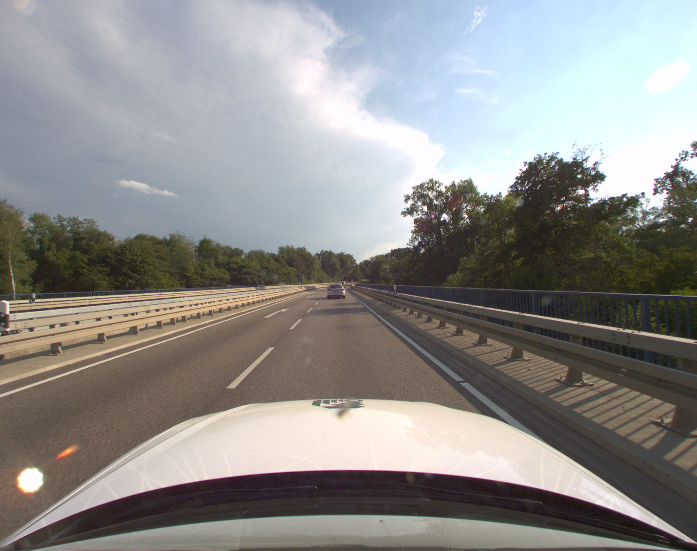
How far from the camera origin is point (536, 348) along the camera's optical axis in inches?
184

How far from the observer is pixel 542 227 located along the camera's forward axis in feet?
83.9

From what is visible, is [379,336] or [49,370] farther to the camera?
[379,336]

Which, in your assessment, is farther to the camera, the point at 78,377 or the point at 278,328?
the point at 278,328

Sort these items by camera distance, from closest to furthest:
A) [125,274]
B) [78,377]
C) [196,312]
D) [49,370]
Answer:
[78,377]
[49,370]
[196,312]
[125,274]

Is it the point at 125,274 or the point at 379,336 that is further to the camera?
the point at 125,274

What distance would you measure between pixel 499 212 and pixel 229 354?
31.6 metres

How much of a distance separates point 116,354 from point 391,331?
7150 mm

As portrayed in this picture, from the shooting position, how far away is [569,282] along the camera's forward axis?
22.2 metres

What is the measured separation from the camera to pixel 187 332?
975 cm

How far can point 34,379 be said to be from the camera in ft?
16.3

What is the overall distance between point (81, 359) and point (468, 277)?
31.4 metres

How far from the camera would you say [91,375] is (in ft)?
17.0

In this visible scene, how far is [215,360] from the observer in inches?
240

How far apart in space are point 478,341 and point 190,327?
30.7 ft

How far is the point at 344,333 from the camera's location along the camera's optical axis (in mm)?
9287

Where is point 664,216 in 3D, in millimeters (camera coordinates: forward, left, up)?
(39398, -37781, 6945)

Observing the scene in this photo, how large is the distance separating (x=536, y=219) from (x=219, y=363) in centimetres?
2734

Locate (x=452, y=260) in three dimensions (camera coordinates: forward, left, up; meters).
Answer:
(79.72, -26.04, 3.76)

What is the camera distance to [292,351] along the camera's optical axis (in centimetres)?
692

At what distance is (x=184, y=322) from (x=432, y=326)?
9.01 metres

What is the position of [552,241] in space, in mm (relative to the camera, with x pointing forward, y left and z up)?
(24403, -15321, 2524)

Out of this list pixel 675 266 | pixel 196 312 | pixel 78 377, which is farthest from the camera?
pixel 675 266
